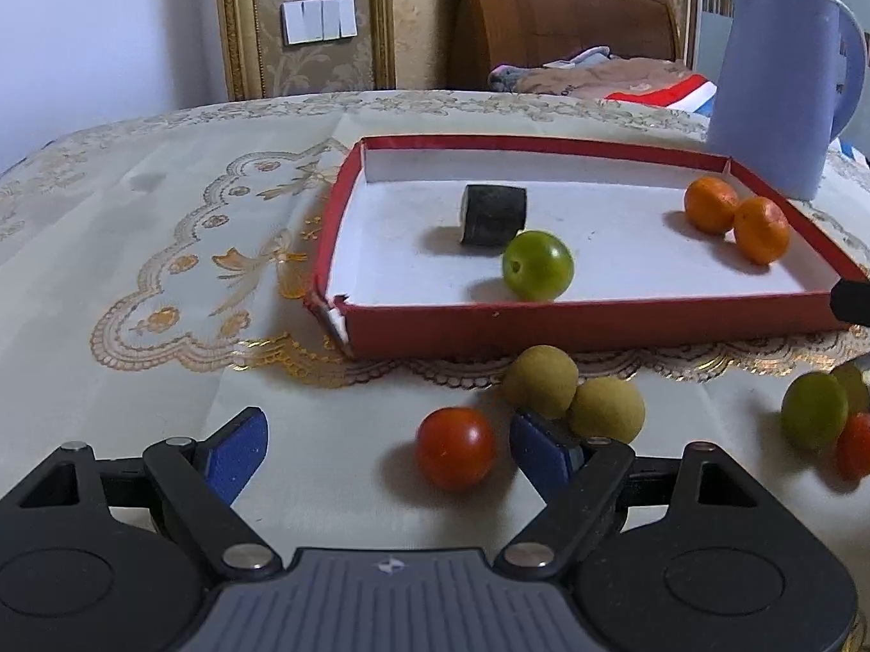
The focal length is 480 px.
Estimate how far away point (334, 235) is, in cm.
23.9
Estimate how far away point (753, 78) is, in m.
0.34
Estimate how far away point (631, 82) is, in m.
1.17
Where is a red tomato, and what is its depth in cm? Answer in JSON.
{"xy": [455, 449], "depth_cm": 14.0}
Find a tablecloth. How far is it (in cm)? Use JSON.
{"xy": [74, 271], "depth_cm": 26.6}
